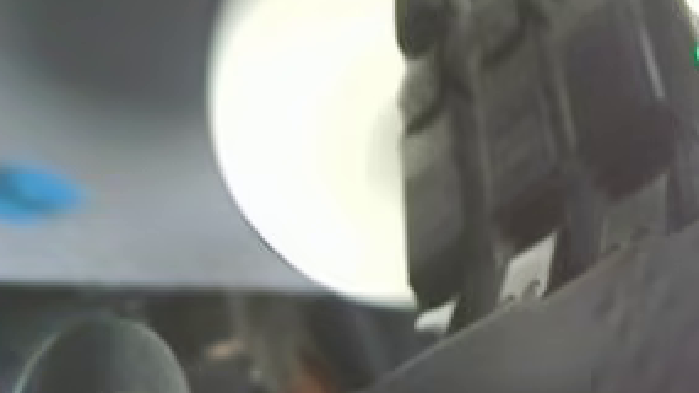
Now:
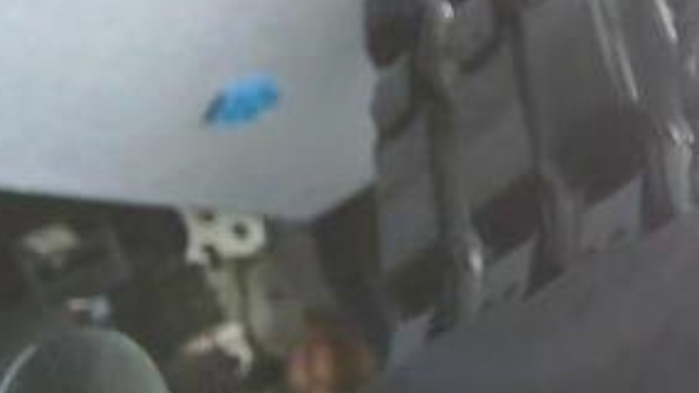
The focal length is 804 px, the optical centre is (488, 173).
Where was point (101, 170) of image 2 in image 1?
[192, 267]
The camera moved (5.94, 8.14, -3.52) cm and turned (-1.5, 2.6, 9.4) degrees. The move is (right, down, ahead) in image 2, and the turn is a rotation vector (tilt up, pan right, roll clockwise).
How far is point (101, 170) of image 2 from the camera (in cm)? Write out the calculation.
Match in image 1: (192, 267)
Lens distortion: small
Corrected for the turn = (192, 267) rotated by (1.5, -2.6, -9.4) degrees = (169, 298)
Parallax in y = 298 − 170 = 128 px
Pixels from centre = 298 − 173 = 125 px
Depth = (focal length × move down − pixels from centre × move ahead) ÷ parallax = (804 × 8.14 − 125 × (-3.52)) ÷ 128 = (6544.56 − (-440)) ÷ 128 = 6984.56 ÷ 128 = 54.6 cm
